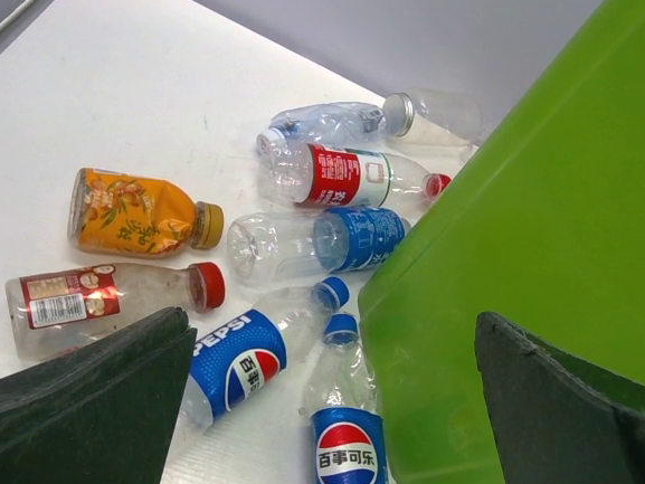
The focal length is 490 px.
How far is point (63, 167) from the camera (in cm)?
42.7
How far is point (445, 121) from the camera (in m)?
0.647
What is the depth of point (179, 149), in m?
0.491
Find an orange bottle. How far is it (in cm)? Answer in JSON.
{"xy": [138, 216], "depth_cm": 38.0}
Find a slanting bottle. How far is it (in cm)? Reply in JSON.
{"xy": [75, 305], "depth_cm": 32.6}
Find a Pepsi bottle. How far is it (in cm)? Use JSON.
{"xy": [351, 482], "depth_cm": 34.8}
